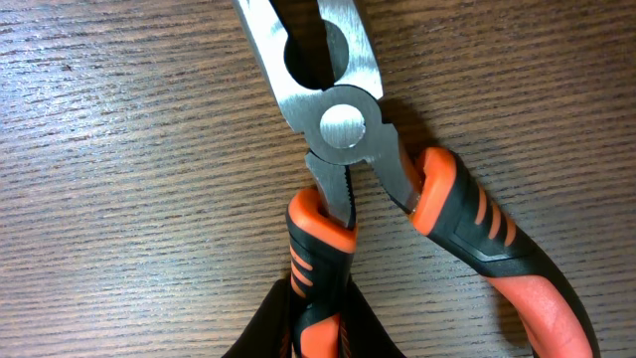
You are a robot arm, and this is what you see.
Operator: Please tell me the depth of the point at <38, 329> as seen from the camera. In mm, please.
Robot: 106 millimeters.
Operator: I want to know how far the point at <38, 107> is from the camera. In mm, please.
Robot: 80 millimeters.
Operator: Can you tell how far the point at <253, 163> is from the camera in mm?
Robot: 84 millimeters.
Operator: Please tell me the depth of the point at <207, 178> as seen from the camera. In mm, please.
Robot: 85 millimeters.
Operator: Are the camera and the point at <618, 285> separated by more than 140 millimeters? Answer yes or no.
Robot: No.
